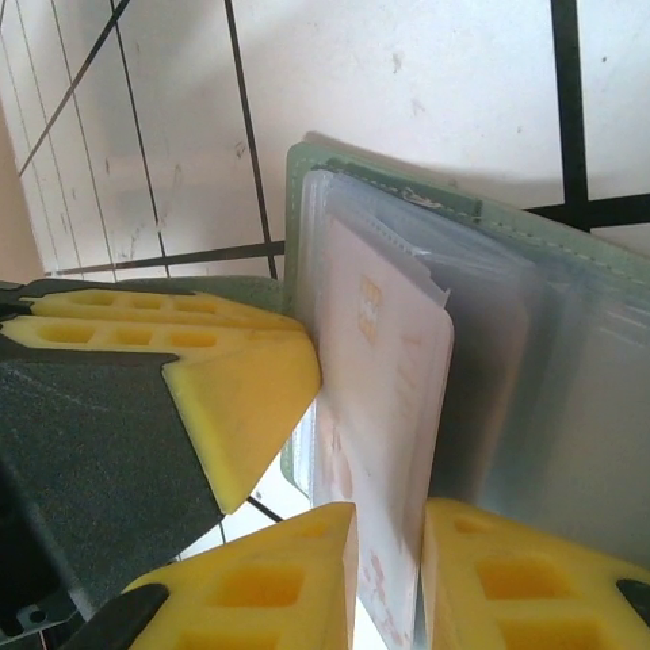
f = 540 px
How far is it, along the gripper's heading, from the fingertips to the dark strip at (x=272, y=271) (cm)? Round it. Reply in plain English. Along the gripper's pointing direction, the dark strip at (x=272, y=271) lies ahead of the fingertips by 8 centimeters.
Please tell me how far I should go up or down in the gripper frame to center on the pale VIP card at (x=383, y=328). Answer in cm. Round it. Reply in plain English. For the arm to point straight at the pale VIP card at (x=383, y=328), its up/down shift in the gripper frame is 3 centimeters up.
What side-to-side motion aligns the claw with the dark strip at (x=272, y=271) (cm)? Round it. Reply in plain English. The lateral shift required before the jaws line up with the dark strip at (x=272, y=271) is 3 centimeters left.
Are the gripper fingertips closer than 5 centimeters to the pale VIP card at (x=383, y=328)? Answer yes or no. yes
